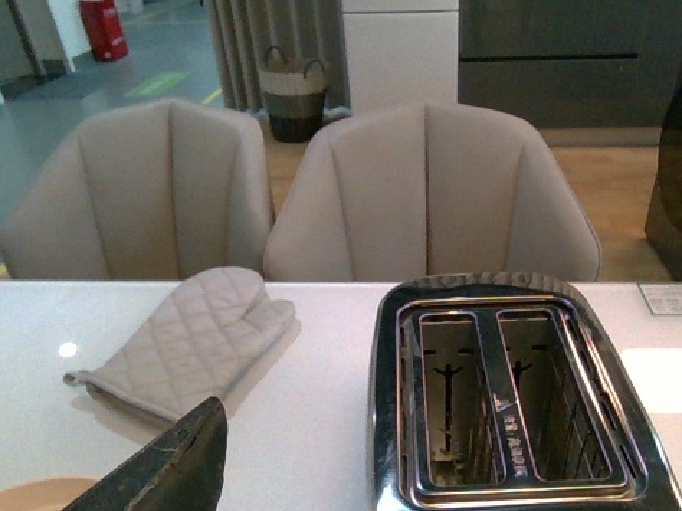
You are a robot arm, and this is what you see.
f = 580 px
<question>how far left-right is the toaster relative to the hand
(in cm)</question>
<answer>5.0 cm to the right</answer>
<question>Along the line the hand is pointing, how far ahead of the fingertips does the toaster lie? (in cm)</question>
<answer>15.3 cm</answer>
